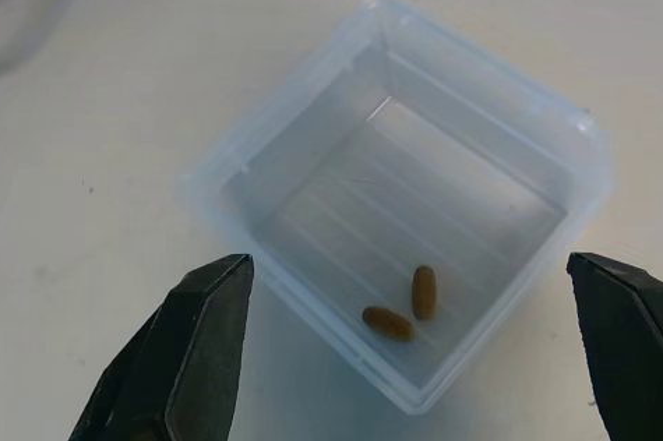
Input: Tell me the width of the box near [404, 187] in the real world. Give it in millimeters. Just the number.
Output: 111
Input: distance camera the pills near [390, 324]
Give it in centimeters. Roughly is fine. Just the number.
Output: 18
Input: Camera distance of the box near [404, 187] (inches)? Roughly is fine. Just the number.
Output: 8
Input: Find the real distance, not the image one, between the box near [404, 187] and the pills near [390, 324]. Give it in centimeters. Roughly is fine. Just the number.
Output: 5
